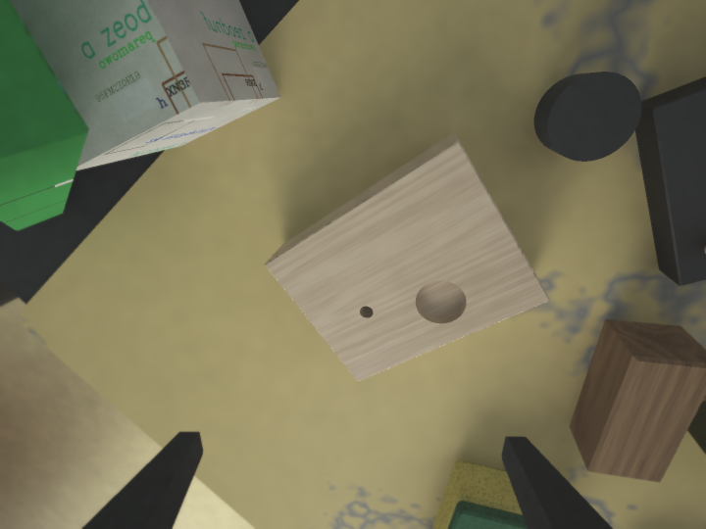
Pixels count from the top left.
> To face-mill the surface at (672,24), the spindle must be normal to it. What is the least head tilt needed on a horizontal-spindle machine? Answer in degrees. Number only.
90
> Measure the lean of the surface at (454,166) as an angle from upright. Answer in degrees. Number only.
90
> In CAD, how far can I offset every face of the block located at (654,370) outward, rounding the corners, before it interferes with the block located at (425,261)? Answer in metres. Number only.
0.03
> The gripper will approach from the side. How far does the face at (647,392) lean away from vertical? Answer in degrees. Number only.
90
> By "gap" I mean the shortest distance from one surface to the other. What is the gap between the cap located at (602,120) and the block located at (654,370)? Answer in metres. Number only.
0.06
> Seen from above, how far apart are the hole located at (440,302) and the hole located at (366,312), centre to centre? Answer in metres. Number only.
0.03
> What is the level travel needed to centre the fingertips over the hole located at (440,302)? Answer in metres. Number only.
0.04
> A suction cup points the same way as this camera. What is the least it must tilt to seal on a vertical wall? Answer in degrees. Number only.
63
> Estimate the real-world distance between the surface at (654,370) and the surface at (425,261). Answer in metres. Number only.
0.08
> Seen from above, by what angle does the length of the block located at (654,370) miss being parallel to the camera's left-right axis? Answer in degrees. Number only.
90
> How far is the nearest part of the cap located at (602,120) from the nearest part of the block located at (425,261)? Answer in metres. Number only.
0.02
